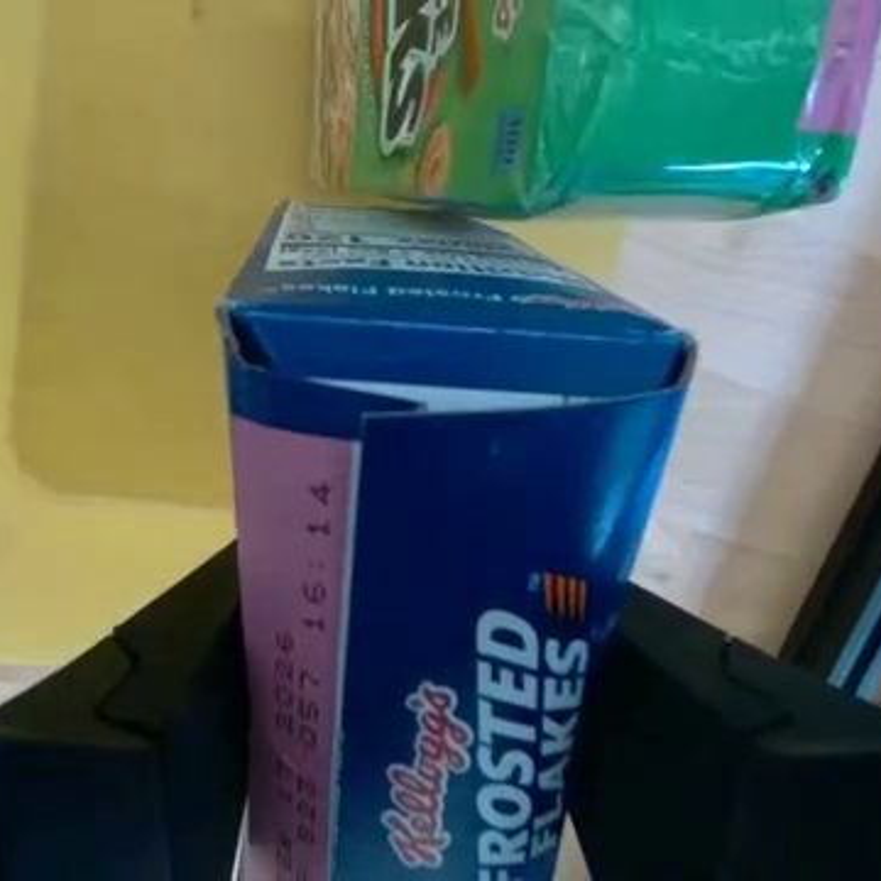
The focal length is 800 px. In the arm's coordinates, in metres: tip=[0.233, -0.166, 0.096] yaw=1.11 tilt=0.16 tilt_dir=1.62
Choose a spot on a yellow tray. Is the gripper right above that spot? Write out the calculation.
Yellow tray: at (77, 368)
Going straight down, the gripper lands at: (405, 571)
Error right in the image ~ -0.060 m
Error up in the image ~ 0.008 m
Image right, in the arm's axes = (cos(yaw), sin(yaw)) = (cos(1.11), sin(1.11)) = (0.445, 0.896)
Image up, in the arm's axes = (-sin(yaw), cos(yaw)) = (-0.896, 0.445)
Move = error right * image right + error up * image up = -0.060 * (0.445, 0.896) + 0.008 * (-0.896, 0.445) = (-0.034, -0.050) m
Goal = tip + move = (0.233, -0.166) + (-0.034, -0.050) = (0.199, -0.216) m
Distance to move = sqrt((-0.034)**2 + (-0.050)**2) = 0.060 m
Lined up (within 0.02 m)? 0.060 >= 0.02, so no
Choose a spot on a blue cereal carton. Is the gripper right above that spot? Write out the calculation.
Blue cereal carton: at (453, 588)
Going straight down, the gripper lands at: (405, 571)
Error right in the image ~ -0.005 m, ignoring height (the point only appears right of the landing spot because of the viewpoint)
Error up in the image ~ 0.017 m, ignoring height (the point only appears below the landing spot because of the viewpoint)
Image right, in the arm's axes = (cos(yaw), sin(yaw)) = (cos(1.11), sin(1.11)) = (0.445, 0.896)
Image up, in the arm's axes = (-sin(yaw), cos(yaw)) = (-0.896, 0.445)
Move = error right * image right + error up * image up = -0.005 * (0.445, 0.896) + 0.017 * (-0.896, 0.445) = (-0.017, 0.003) m
Goal = tip + move = (0.233, -0.166) + (-0.017, 0.003) = (0.216, -0.163) m
Distance to move = sqrt((-0.017)**2 + 0.003**2) = 0.017 m
Lined up (within 0.02 m)? 0.017 < 0.02, so yes
